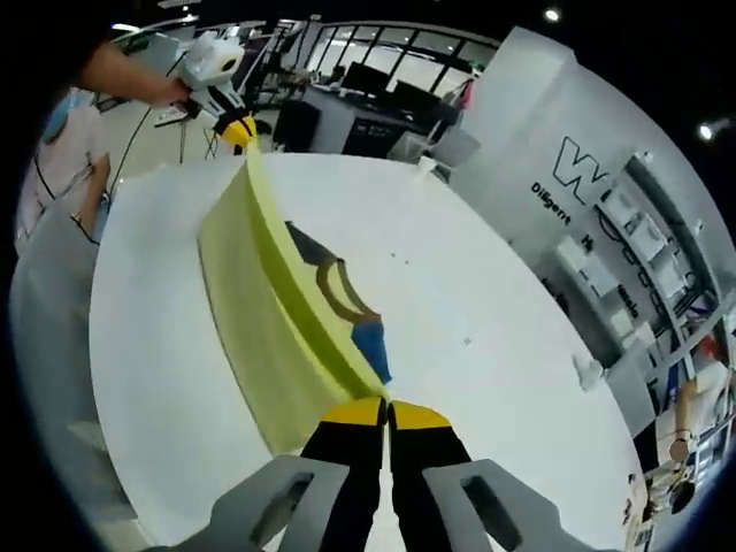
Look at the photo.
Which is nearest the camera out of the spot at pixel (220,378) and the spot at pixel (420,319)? the spot at pixel (220,378)
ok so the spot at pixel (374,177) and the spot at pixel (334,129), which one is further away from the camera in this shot the spot at pixel (334,129)
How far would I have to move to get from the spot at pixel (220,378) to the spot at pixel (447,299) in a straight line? 0.424 meters
